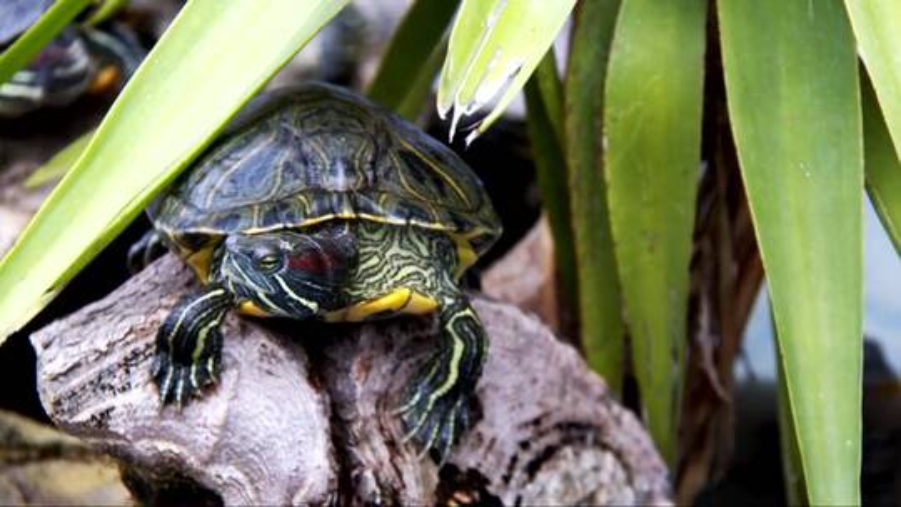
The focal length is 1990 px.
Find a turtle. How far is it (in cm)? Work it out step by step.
Location: (329, 242)
Edge pixels: (172, 185), (486, 336)
Size in pixels = √((486 - 172)² + (336 - 185)²) = 348 px
Actual size ≈ 14.5 cm
Depth = focal length × actual size / size in pixels = 1990 × 14.5 / 348 = 82.9 cm
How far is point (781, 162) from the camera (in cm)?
75.1
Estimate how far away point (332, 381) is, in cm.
81.4
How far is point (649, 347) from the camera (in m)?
0.88
